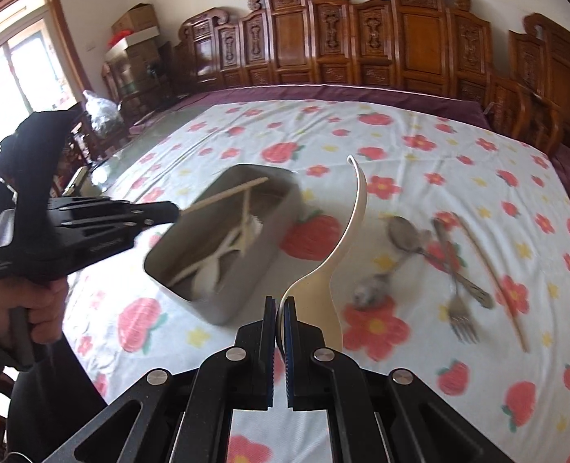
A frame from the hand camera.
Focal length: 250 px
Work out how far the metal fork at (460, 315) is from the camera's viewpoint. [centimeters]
approximately 20.2 cm

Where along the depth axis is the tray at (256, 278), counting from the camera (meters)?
approximately 0.272 m

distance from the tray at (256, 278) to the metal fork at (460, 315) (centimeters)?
approximately 22.7 cm

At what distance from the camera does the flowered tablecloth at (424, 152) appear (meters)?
approximately 0.402 m

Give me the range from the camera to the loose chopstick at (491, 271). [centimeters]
approximately 22.3 cm

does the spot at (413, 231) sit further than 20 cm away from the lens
yep

